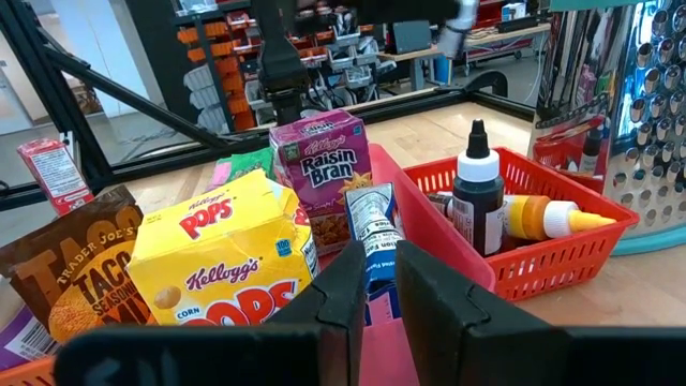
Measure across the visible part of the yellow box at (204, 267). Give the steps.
Real span ~ 7.1 cm
Endpoints: (141, 293), (309, 225)
Apparent span = sqrt((309 - 141)**2 + (293 - 225)**2) = 181 px
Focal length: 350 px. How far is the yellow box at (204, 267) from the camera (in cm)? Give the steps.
Distance = focal length * real span / apparent span = 350 * 7.1 / 181 = 13.7 cm
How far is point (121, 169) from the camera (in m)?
0.634
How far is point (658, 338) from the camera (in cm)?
3.4
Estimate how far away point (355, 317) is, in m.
0.068
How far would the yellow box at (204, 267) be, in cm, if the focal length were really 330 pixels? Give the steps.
Distance = focal length * real span / apparent span = 330 * 7.1 / 181 = 12.9 cm
